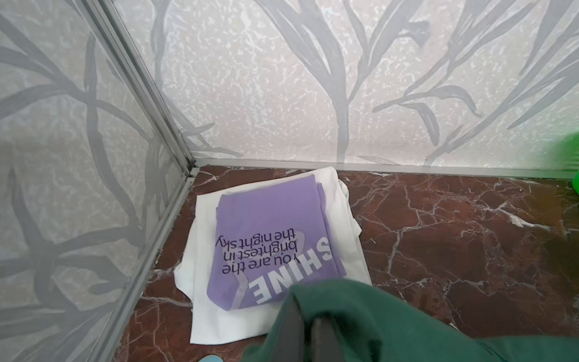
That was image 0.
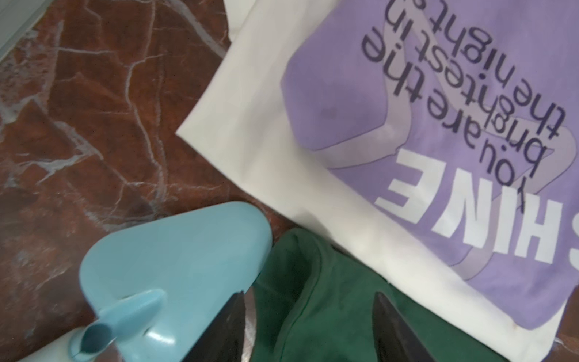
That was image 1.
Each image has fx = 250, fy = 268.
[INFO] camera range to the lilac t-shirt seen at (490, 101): 11.4 centimeters
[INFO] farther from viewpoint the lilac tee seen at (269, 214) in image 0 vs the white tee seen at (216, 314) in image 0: The lilac tee
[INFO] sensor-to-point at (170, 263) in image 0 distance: 46.9 centimeters
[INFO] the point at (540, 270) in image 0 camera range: 38.7 centimeters
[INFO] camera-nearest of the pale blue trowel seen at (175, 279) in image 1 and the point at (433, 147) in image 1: The point at (433, 147) in image 1
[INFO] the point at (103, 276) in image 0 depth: 46.1 centimeters
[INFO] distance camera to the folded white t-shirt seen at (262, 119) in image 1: 12.1 centimeters
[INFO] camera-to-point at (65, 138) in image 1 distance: 14.3 centimeters
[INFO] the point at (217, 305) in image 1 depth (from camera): 13.9 centimeters
